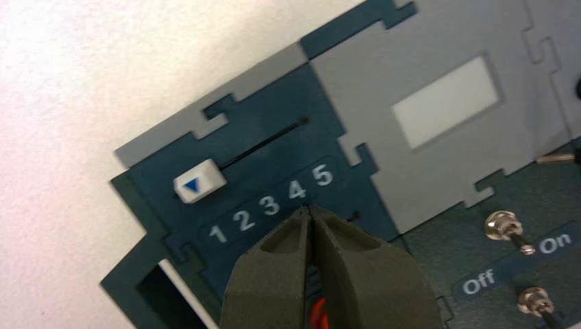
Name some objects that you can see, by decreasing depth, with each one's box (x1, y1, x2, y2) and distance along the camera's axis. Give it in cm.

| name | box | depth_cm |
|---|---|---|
| metal toggle switch | [517, 287, 563, 329] | 16.4 |
| metal toggle switch | [484, 210, 536, 256] | 15.2 |

